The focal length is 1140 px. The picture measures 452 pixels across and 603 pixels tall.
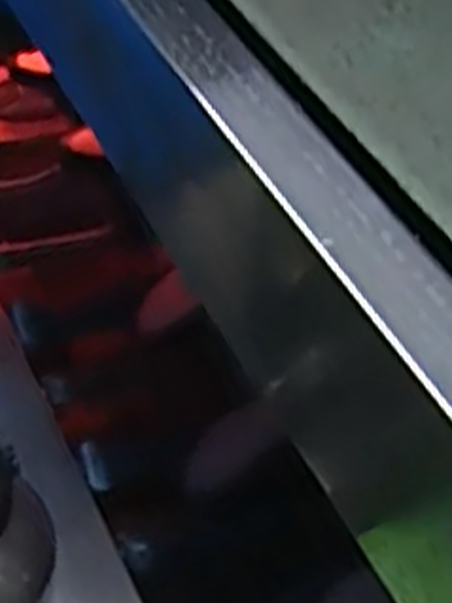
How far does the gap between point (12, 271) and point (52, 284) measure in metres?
0.046

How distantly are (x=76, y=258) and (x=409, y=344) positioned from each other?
0.791m

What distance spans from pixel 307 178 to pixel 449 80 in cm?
13.3

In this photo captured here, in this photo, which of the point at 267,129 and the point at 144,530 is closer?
the point at 267,129

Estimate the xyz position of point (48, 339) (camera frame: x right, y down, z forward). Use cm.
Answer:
(-17.5, 3.8, 111.6)

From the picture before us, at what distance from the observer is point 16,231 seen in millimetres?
1238

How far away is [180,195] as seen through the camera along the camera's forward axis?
1.091m

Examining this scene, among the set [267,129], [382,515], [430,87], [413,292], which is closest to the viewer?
[413,292]

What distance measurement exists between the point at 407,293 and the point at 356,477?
11.66 inches

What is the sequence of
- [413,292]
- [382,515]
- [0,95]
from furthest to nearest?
[0,95] > [382,515] > [413,292]

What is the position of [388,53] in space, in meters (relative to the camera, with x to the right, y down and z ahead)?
(0.078, -0.118, 0.567)

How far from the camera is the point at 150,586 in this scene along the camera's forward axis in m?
0.889

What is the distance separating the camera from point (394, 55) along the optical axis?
567mm

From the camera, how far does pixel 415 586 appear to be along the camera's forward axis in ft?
2.274

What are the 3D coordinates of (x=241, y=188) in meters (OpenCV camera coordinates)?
(0.013, -0.101, 1.041)

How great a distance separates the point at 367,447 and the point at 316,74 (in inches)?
9.57

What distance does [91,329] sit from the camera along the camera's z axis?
1112mm

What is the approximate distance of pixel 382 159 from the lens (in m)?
0.494

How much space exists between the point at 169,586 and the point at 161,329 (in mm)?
289

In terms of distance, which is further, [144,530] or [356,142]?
[144,530]

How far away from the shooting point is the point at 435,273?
16.93 inches

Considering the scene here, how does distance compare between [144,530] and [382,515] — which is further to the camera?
[144,530]

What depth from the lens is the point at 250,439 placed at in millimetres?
934
